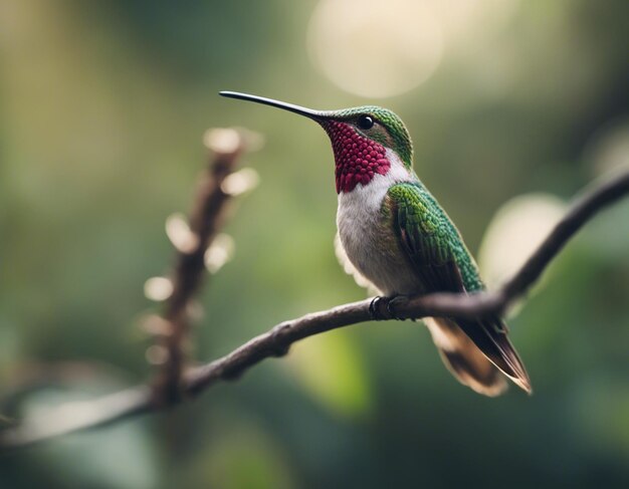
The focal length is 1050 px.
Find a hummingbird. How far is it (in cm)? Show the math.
Pixel: (407, 239)
Edges: (265, 97), (503, 390)
Size in the image = √((503 − 265)² + (390 − 97)²) = 377 px
Real size ≈ 8.0 cm
Depth = focal length × real size / size in the image = 1050 × 8.0 / 377 = 22.3 cm
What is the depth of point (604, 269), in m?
0.292
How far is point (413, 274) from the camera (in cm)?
21.8
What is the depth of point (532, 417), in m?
0.319
